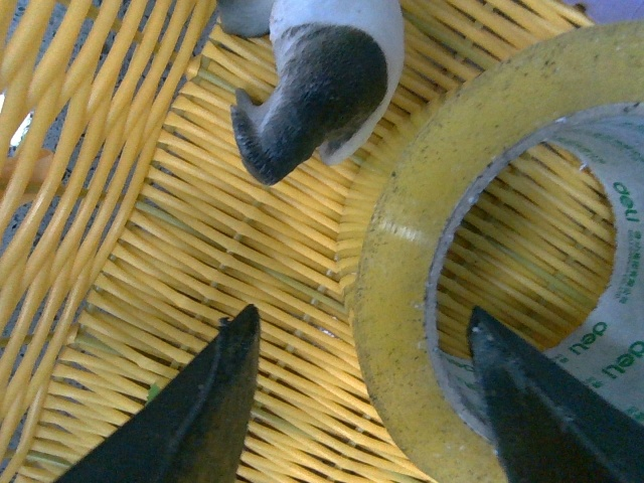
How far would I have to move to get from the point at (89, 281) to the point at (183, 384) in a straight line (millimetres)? 67
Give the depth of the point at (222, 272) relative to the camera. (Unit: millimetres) 125
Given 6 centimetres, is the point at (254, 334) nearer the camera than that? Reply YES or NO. NO
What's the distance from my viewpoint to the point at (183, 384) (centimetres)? 7.1
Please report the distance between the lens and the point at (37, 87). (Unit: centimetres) 8.3
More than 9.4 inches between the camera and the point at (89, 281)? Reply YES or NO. NO
